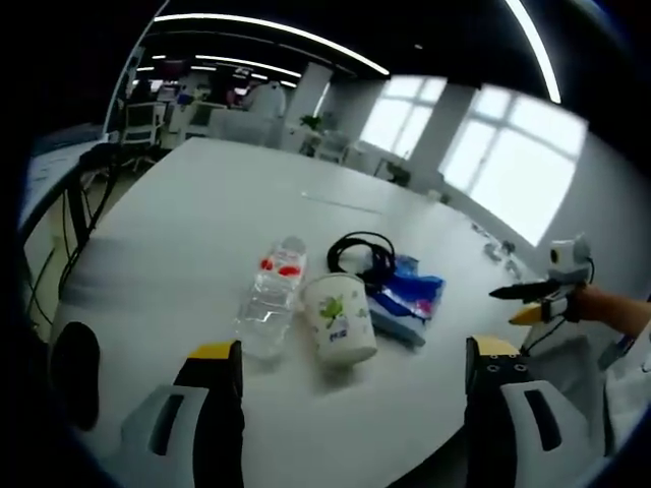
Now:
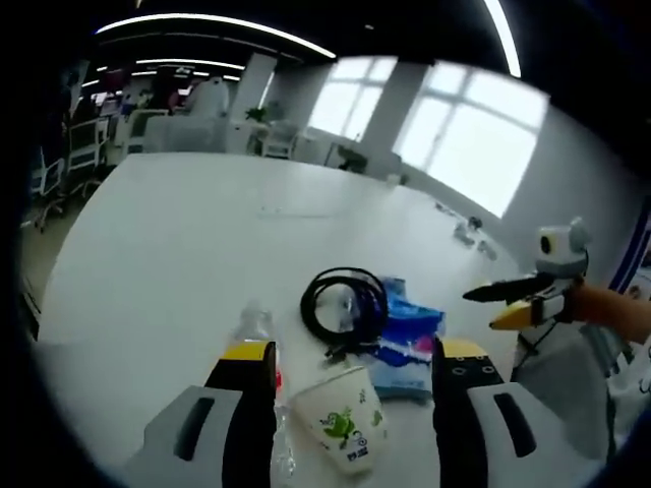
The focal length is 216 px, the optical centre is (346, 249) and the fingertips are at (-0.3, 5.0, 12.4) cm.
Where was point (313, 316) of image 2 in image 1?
[336, 261]
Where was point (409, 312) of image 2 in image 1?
[414, 276]
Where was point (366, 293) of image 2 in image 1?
[381, 254]
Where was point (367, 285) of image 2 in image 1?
[383, 248]
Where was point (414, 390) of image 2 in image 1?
[403, 329]
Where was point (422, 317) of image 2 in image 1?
[423, 281]
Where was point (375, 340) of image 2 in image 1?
[381, 287]
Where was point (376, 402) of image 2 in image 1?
[365, 305]
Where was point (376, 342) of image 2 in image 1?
[381, 289]
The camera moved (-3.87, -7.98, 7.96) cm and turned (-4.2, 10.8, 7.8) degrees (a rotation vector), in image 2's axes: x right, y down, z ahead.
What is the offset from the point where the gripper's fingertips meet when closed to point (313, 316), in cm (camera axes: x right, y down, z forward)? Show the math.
Same point in image 1: (336, 261)
Lens distortion: small
Corrected for the turn = (336, 261) rotated by (4.2, -10.8, -7.8) degrees = (295, 249)
Shift in y = 249 − 316 = -67 px
Pixels from centre = 249 − 249 = 0 px
Depth = (focal length × move down − pixels from centre × move ahead) ÷ shift = (216 × (-7.98) − 0 × 7.96) ÷ (-67) = (-1723.68 − 0) ÷ (-67) = -1723.68 ÷ (-67) = 25.7 cm
Right of the camera ≈ -4.0 cm
Down from the camera ≈ 8.3 cm
Offset = (right, down, depth) − fingertips = (-4.0, 8.3, 25.7) − (-0.3, 5.0, 12.4) = (-3.7, 3.3, 13.3) cm
Between the fingers? no
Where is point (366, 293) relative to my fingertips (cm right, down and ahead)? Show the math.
Same point in image 1: (381, 254)
Lens distortion: small
Corrected for the turn = (381, 254) rotated by (4.2, -10.8, -7.8) degrees = (339, 236)
Shift in y = 236 − 293 = -57 px
Pixels from centre = 236 − 249 = -13 px
Depth = (focal length × move down − pixels from centre × move ahead) ÷ shift = (216 × (-7.98) − (-13) × 7.96) ÷ (-57) = (-1723.68 − (-103.48)) ÷ (-57) = -1620.2 ÷ (-57) = 28.4 cm
Right of the camera = (x − centre x) × depth ÷ focal length = (366 − 346) × 28.4 ÷ 216 = 2.6 cm
Down from the camera = (y − centre y) × depth ÷ focal length = (293 − 249) × 28.4 ÷ 216 = 5.8 cm
Offset = (right, down, depth) − fingertips = (2.6, 5.8, 28.4) − (-0.3, 5.0, 12.4) = (2.9, 0.8, 16.0) cm
Between the fingers? no
